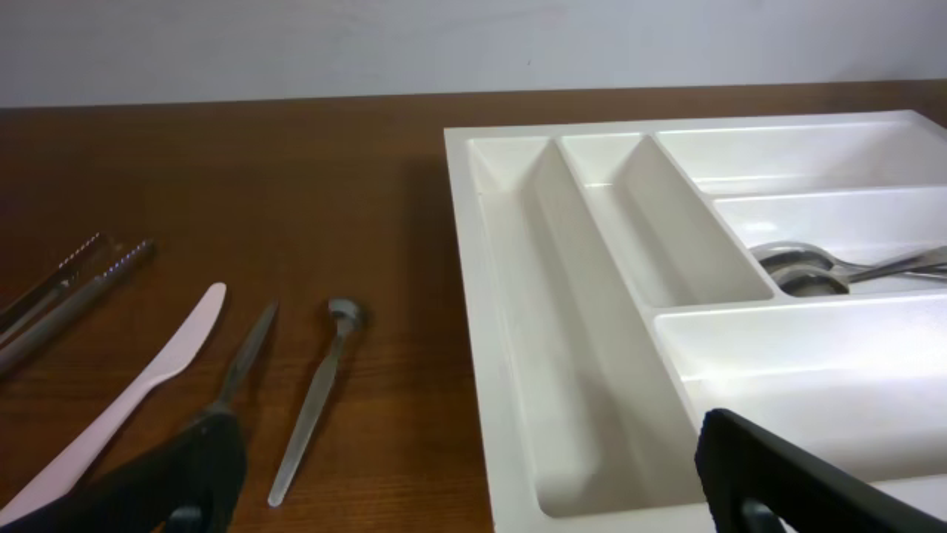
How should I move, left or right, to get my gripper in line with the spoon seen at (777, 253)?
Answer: right
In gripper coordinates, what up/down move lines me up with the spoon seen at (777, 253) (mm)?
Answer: down 73
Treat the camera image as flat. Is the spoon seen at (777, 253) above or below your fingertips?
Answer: above
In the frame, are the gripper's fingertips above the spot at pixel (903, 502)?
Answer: yes
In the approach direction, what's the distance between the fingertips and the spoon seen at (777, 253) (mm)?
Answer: 249
